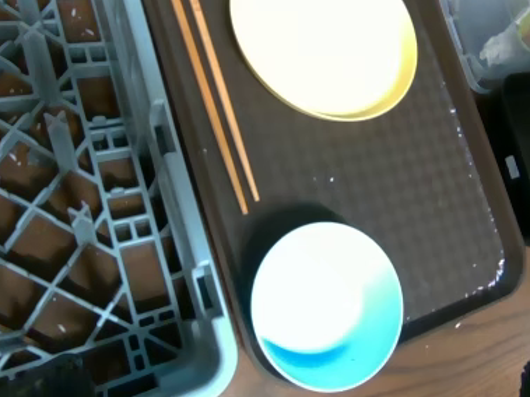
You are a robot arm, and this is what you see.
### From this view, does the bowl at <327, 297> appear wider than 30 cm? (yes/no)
No

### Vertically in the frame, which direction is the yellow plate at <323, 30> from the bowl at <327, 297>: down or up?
up

